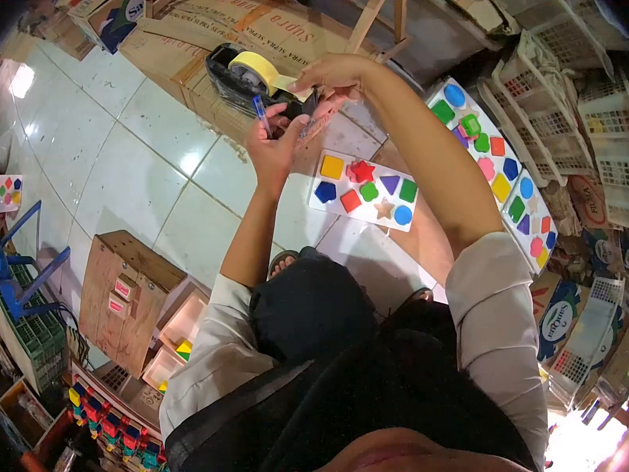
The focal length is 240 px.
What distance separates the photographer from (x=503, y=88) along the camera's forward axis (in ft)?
1.093

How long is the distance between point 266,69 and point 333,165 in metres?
0.358

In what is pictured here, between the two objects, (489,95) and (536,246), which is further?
(536,246)

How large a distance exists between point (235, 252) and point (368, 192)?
413 millimetres

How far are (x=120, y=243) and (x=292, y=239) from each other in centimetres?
51.5

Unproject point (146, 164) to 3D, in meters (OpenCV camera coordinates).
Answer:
(-0.508, -0.218, 0.581)

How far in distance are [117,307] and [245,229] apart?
456mm

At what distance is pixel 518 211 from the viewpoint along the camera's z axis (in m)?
0.449

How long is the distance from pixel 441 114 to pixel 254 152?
389 millimetres

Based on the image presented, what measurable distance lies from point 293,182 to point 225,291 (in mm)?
387

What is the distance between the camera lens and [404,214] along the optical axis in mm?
662

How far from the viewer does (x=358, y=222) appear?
0.659 meters

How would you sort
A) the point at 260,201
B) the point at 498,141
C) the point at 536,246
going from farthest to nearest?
1. the point at 536,246
2. the point at 498,141
3. the point at 260,201

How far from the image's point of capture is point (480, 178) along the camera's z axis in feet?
0.667

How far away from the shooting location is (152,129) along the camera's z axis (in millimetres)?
569

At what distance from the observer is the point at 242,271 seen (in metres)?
0.350

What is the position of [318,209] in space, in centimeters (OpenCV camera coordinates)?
(1.1, -6.9, 64.2)

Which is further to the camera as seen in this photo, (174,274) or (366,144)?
(366,144)

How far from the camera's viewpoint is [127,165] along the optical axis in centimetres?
57.1

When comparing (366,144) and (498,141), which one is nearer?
(498,141)

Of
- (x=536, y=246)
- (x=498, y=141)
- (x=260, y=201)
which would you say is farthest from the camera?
(x=536, y=246)

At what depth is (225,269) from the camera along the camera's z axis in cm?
35.7

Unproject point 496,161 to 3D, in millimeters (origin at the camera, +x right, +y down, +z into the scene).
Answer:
(431, -180, 435)
